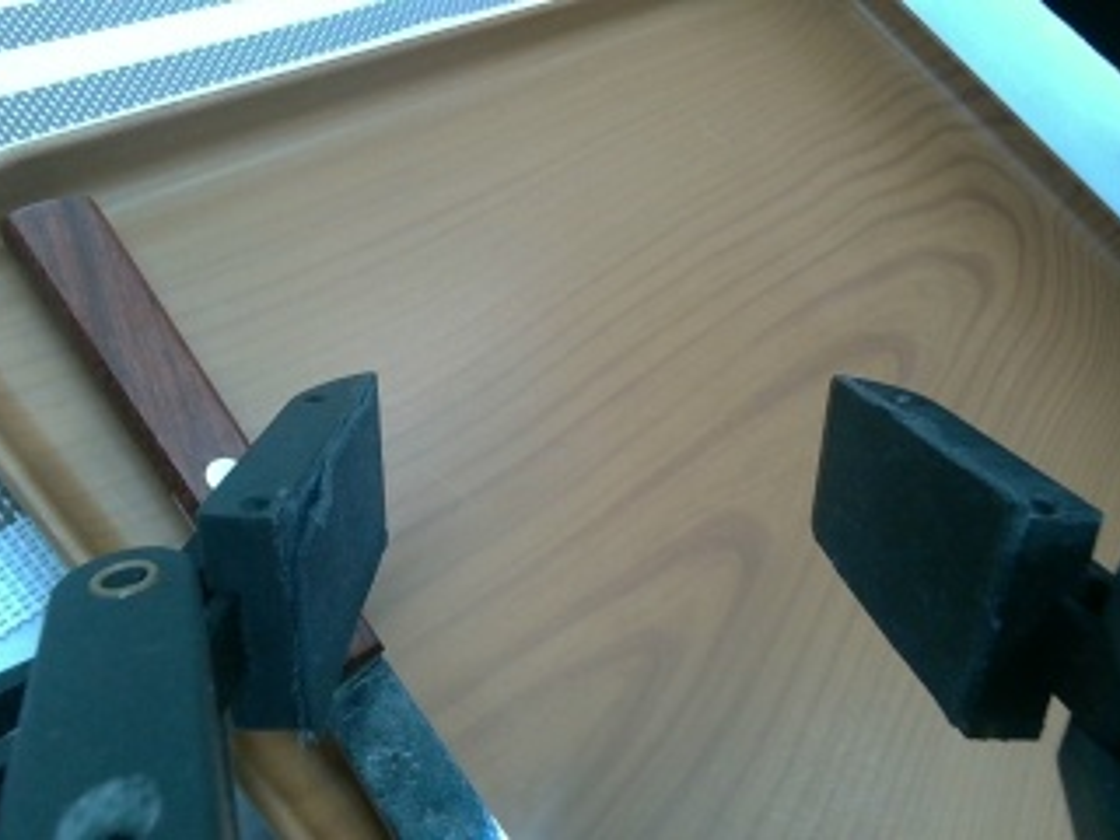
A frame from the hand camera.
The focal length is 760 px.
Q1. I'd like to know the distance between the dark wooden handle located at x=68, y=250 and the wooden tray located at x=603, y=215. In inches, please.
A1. About 5.0 in apart.

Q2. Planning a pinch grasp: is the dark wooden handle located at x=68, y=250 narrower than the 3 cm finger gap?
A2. yes

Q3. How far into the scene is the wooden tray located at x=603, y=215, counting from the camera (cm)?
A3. About 20.4 cm from the camera.

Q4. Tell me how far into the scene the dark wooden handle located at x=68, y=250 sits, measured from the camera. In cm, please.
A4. Its depth is about 13.0 cm.

